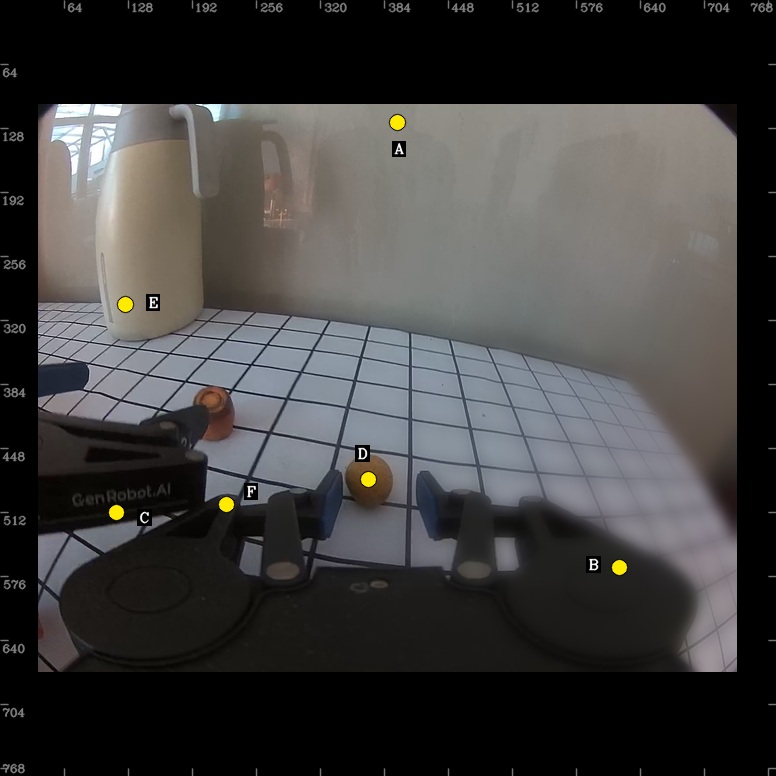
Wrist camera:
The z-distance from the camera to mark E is 24.9 cm.
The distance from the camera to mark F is 8.2 cm.
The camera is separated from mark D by 16.4 cm.
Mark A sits 26.0 cm from the camera.
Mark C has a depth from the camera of 6.6 cm.
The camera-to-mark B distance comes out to 4.8 cm.
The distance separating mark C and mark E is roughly 29.3 cm.
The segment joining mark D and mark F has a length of 9.1 cm.
